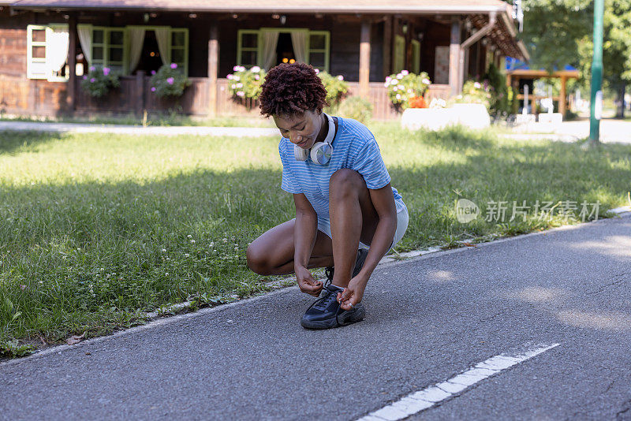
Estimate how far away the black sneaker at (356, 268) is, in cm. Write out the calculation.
Opposite edges: (325, 275), (368, 251)
True span across the view ≈ 27.4 cm
Span in the image = sqrt((368 - 325)^2 + (275 - 251)^2) = 49 px
Focal length ≈ 740 px
Distance = focal length * true span / span in the image = 740 * 27.4 / 49 = 413.8 cm
